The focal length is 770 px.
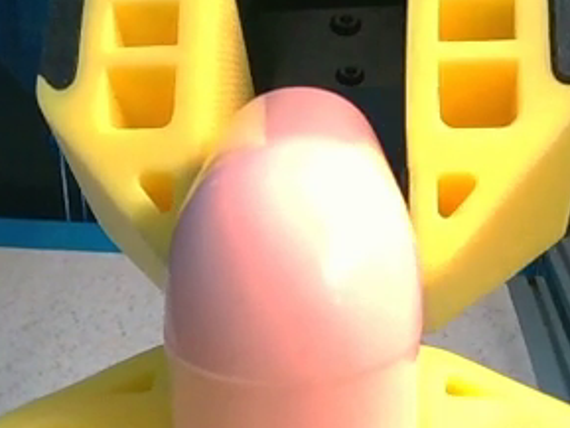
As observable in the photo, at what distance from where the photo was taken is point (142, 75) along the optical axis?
0.363ft

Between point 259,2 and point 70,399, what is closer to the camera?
point 70,399

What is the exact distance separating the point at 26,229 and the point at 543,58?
75.3cm

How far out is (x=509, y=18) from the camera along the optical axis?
0.347 ft

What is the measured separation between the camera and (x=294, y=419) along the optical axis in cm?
6.4

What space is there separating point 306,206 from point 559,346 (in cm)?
60.8

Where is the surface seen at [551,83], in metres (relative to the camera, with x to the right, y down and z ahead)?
(0.035, -0.017, 0.100)

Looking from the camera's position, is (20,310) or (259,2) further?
(20,310)

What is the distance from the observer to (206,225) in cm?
6.6

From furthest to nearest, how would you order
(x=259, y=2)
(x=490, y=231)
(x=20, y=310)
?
1. (x=20, y=310)
2. (x=259, y=2)
3. (x=490, y=231)

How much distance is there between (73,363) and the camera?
59.5 centimetres

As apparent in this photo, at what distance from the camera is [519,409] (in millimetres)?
79

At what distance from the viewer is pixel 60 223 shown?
0.80 meters

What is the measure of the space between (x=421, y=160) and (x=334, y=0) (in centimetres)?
7.1

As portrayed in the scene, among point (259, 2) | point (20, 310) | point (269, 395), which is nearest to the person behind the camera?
point (269, 395)

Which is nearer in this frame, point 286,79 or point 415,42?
point 415,42

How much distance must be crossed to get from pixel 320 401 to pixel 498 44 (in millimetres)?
60

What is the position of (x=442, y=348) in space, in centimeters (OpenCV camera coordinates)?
(12.1, 10.1, 60.7)

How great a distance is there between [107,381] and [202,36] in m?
0.05

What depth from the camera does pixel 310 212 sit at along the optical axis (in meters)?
0.06

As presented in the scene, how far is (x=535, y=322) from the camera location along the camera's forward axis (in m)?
0.65

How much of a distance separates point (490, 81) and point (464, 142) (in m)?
0.01

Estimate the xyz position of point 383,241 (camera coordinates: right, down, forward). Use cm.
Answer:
(0.8, 0.2, 6.6)
